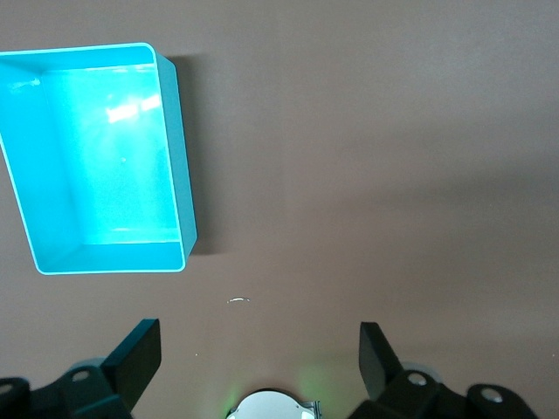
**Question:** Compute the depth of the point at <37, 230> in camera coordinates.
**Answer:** 52.8 cm

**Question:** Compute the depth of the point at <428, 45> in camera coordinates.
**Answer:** 50.4 cm

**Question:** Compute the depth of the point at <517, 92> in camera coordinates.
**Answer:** 51.8 cm

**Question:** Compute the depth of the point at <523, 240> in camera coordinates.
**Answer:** 58.5 cm

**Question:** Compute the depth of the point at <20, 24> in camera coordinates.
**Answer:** 51.9 cm

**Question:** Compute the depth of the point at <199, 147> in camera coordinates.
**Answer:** 56.1 cm

